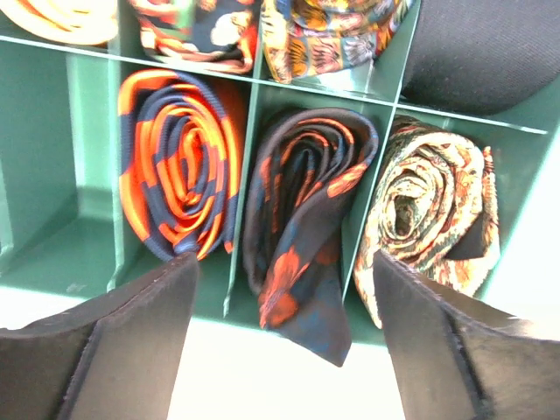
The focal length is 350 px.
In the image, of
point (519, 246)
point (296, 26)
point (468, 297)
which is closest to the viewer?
point (468, 297)

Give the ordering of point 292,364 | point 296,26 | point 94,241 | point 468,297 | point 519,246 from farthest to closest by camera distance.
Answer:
point 292,364 → point 94,241 → point 296,26 → point 519,246 → point 468,297

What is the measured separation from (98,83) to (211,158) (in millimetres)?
96

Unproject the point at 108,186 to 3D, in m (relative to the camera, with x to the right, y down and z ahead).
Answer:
(-0.121, -0.019, 0.230)

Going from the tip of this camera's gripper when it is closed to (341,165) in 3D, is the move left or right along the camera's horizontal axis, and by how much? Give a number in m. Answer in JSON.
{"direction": "right", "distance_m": 0.027}

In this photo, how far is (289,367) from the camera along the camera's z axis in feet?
0.959

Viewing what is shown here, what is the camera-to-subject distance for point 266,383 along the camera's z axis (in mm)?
301

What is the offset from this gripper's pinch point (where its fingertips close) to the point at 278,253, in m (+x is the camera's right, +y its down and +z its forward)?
(-0.002, -0.001, 0.007)

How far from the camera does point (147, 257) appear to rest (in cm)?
19.5

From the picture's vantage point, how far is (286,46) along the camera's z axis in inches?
4.74

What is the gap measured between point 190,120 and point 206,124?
1.6 centimetres

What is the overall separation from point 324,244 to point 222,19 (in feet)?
0.381

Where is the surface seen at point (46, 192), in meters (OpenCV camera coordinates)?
(-0.142, -0.013, 0.200)

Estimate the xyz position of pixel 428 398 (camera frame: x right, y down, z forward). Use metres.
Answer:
(0.039, 0.051, 0.095)

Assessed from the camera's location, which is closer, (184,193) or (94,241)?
(184,193)

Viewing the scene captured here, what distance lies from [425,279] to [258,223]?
0.274 feet

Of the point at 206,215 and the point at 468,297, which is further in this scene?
the point at 206,215

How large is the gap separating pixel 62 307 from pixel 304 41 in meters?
0.184

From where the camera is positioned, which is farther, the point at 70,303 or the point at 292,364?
the point at 292,364

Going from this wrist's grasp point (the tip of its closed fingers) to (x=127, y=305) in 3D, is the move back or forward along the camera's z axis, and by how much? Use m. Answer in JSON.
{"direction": "back", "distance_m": 0.062}

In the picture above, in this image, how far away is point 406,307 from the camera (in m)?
0.113

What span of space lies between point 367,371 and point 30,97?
304mm

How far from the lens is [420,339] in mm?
101

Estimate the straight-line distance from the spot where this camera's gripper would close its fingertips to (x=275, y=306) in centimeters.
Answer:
3.2

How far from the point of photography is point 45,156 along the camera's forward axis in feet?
0.641

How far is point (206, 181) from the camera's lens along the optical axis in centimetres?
18.4

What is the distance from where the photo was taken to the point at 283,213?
0.589ft
